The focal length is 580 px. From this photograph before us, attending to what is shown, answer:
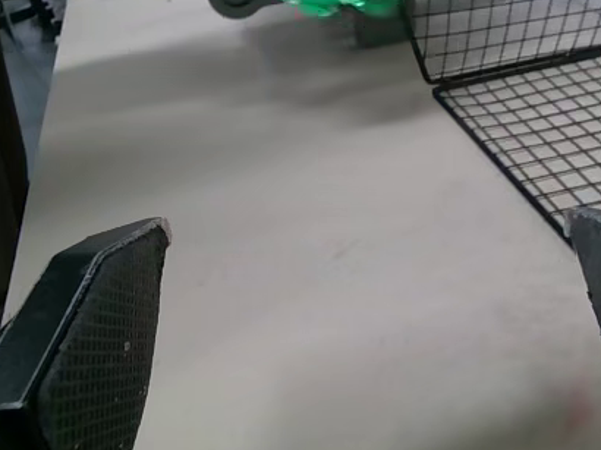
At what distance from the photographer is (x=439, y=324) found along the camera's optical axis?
0.203 metres

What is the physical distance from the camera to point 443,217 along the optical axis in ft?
0.819

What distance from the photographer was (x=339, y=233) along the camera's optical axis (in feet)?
0.815

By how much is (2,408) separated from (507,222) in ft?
0.722

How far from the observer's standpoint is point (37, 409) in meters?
0.059

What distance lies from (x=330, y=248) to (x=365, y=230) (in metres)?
0.018

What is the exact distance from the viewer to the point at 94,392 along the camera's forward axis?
0.230 ft

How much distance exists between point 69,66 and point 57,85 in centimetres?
3.7

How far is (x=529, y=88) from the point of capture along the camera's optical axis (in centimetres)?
32.5

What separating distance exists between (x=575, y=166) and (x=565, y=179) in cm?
1.2

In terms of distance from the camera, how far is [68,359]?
0.065 meters

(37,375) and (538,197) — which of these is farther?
(538,197)

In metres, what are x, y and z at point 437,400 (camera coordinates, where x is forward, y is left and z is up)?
(0.179, -0.043, -0.055)

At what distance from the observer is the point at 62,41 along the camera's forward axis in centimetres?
54.5

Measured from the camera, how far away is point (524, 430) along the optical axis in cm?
16.8

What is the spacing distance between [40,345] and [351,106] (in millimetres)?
288

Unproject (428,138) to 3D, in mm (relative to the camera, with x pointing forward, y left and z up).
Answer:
(299, -67, 45)

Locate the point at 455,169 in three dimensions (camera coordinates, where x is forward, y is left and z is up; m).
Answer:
(0.276, -0.074, 0.027)

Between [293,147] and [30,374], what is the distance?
10.03 inches
